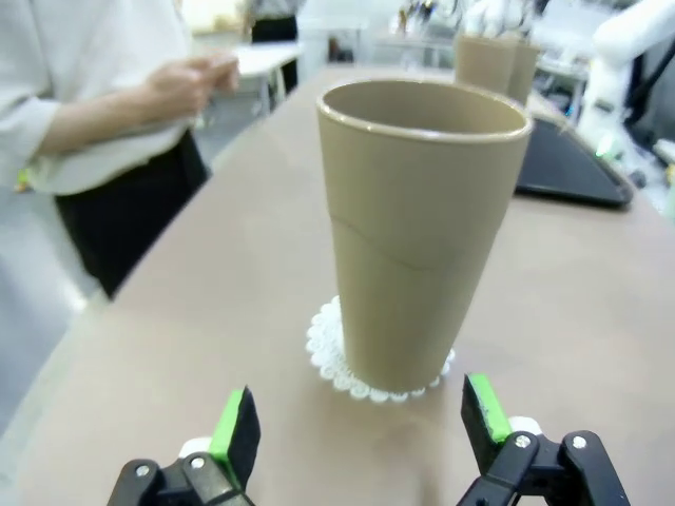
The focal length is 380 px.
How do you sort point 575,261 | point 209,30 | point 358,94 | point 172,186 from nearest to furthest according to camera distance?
point 358,94, point 575,261, point 172,186, point 209,30

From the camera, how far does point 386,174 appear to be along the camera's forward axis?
0.404ft

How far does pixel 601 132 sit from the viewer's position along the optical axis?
79.3 centimetres

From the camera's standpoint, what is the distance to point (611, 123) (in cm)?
77.1

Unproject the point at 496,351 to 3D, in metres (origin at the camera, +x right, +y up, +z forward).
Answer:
(0.108, -0.062, 0.239)

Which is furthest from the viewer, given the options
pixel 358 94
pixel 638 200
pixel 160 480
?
pixel 638 200

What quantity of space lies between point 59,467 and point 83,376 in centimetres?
7.2

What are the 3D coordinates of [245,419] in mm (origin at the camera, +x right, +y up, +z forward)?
(-29, -52, 115)

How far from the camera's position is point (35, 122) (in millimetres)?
359

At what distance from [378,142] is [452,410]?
165mm

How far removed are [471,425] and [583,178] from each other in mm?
479

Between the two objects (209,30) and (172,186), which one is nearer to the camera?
(172,186)

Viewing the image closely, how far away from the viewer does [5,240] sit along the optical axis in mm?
1898

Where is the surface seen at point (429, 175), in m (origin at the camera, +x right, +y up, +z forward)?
(0.030, 0.026, 0.118)

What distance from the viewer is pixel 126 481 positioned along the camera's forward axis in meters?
0.074

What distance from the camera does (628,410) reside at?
190 mm

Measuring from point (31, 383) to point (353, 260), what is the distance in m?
1.650

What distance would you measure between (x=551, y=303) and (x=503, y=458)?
233mm

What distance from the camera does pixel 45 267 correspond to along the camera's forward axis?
1677 millimetres

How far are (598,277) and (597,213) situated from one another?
0.134m

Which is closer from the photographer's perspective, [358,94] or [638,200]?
[358,94]

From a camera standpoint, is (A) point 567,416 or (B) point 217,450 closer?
(B) point 217,450

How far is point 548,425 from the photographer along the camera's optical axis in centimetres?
19.3
